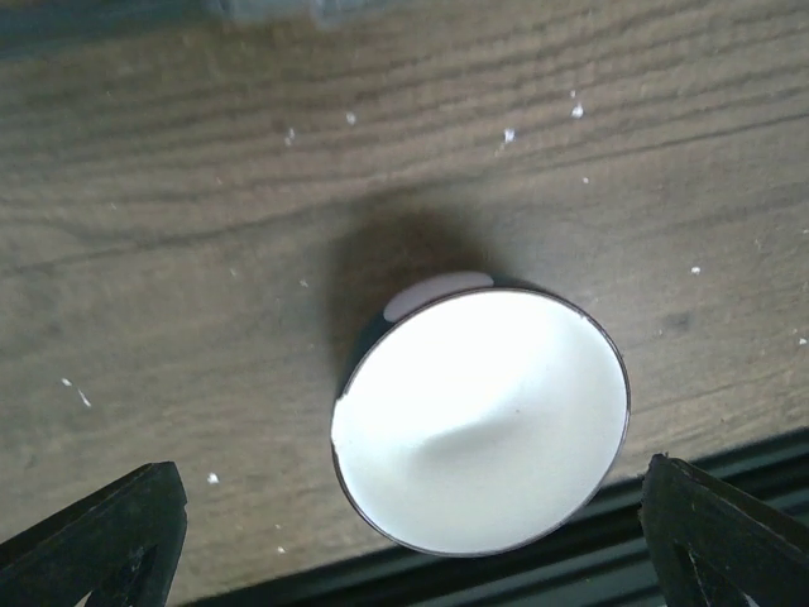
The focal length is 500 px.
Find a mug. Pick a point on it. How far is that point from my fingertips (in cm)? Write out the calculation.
Where the fingertips would meet: pixel (412, 488), depth ≈ 9.5 cm
Mug: pixel (482, 416), depth ≈ 21.0 cm
Forward = object depth - fingertip depth = 21.0 - 9.5 = 11.5 cm
Right of the fingertips ≈ 3.0 cm
Down from the fingertips ≈ 1.1 cm
Total distance = √(forward² + right² + down²) = √(11.5² + 3.0² + 1.1²) = 11.9 cm
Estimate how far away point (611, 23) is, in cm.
20.9
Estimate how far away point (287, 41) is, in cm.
19.3
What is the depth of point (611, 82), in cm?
21.6
